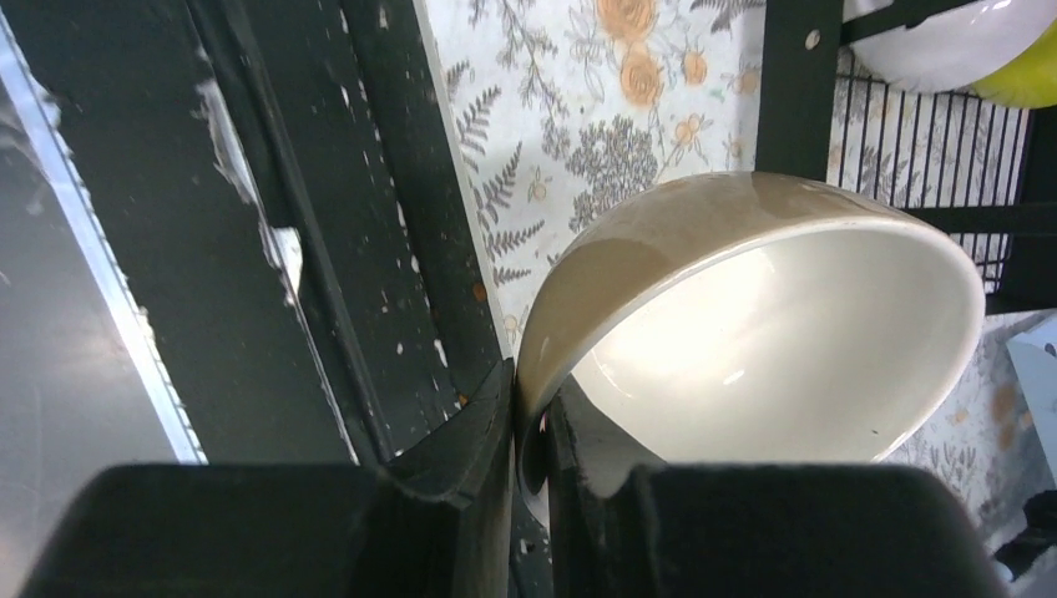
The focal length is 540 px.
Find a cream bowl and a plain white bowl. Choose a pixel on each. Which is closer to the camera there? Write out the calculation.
Cream bowl: at (758, 314), depth ≈ 16.7 cm
Plain white bowl: at (937, 56), depth ≈ 29.8 cm
Comparison: 16.7 < 29.8
Closer to the camera: cream bowl
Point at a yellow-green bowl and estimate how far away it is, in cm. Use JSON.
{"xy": [1022, 84], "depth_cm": 34.8}
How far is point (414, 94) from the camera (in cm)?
26.1
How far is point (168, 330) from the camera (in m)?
0.23
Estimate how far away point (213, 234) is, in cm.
23.0
